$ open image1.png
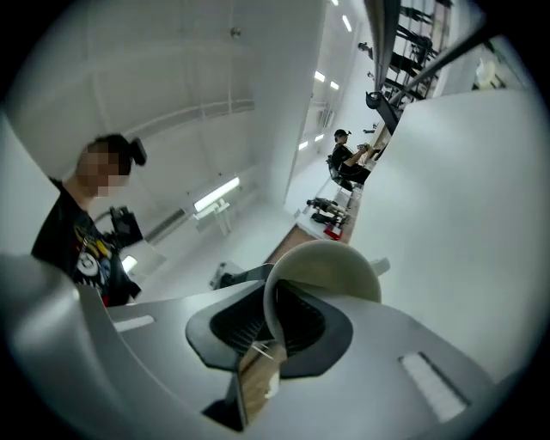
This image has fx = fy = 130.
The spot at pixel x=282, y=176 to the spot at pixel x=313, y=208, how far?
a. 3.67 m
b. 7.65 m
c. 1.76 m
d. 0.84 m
c
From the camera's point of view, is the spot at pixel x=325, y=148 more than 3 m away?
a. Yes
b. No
a
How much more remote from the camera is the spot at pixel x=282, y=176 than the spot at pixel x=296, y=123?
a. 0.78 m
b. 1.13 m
b
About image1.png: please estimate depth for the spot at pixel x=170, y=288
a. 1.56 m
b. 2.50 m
b
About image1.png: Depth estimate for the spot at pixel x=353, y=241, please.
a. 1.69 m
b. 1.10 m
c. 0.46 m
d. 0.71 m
c
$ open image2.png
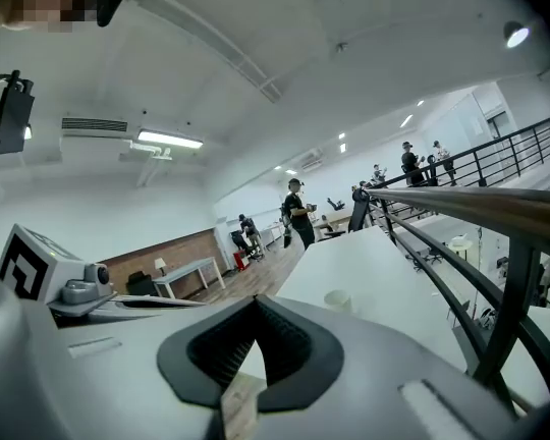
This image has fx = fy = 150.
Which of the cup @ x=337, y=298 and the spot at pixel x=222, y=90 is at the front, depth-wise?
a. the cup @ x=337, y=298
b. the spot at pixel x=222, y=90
a
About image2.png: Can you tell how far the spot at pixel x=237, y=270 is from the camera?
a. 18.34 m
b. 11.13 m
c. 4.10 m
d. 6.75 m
c
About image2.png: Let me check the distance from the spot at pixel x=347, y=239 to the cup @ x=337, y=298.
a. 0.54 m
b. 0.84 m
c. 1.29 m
b
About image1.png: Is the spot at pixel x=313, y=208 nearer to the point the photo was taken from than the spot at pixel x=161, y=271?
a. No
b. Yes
a
